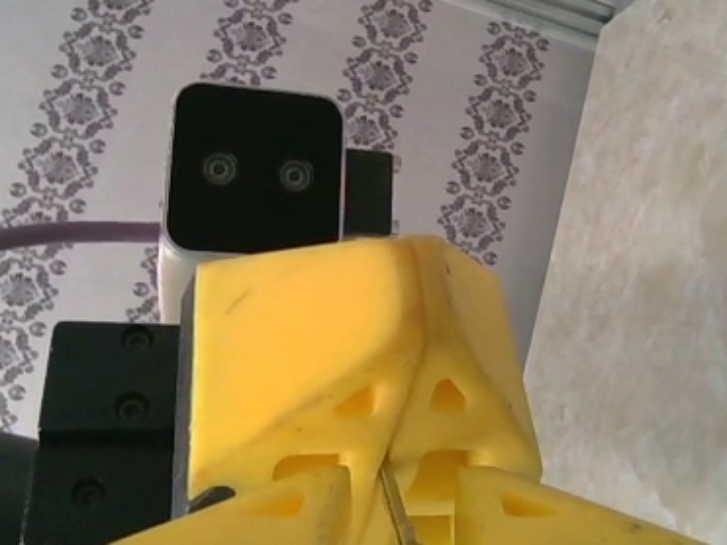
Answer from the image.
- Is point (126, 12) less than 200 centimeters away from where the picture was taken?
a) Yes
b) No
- a) Yes
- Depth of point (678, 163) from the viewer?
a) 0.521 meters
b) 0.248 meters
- a) 0.521 meters
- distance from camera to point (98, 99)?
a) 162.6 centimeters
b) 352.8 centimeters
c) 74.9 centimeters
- c) 74.9 centimeters
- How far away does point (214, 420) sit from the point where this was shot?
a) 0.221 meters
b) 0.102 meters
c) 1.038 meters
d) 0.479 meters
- b) 0.102 meters
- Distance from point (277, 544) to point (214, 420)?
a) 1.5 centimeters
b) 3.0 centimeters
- b) 3.0 centimeters
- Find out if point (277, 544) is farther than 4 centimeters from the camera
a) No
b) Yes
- b) Yes
